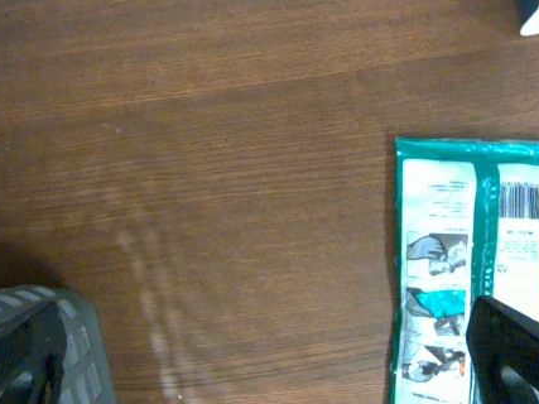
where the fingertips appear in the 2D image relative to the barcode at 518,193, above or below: Below.
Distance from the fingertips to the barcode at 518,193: 32.8 cm.
